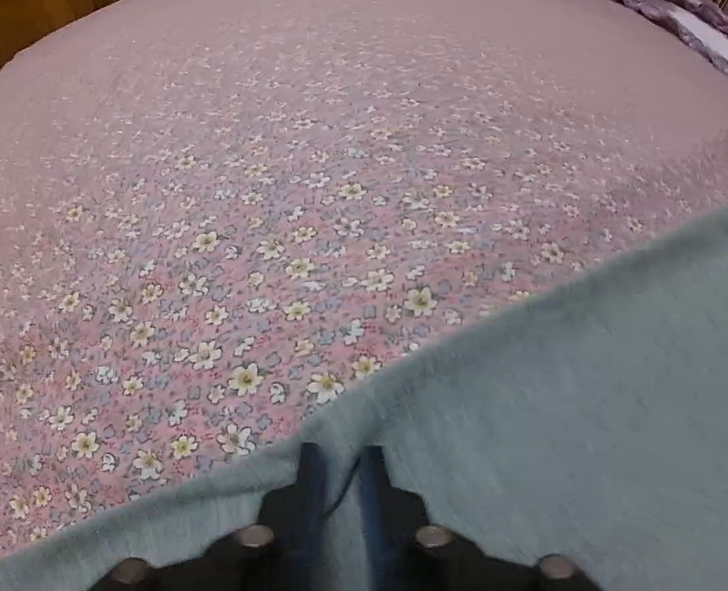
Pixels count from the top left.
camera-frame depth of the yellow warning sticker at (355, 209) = No yellow warning sticker visible.
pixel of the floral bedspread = (287, 167)
